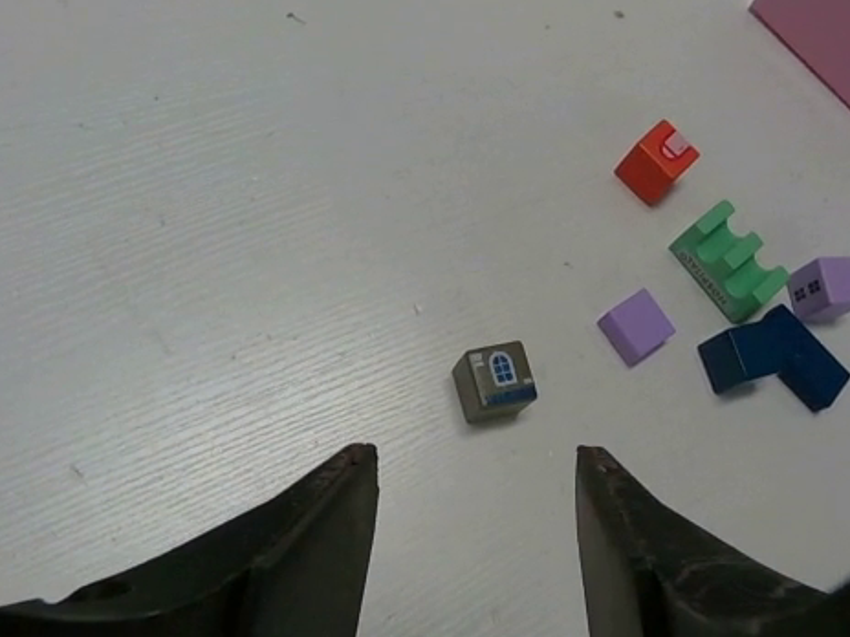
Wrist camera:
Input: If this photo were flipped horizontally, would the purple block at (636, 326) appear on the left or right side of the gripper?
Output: left
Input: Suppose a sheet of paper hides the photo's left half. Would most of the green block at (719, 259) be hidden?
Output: no
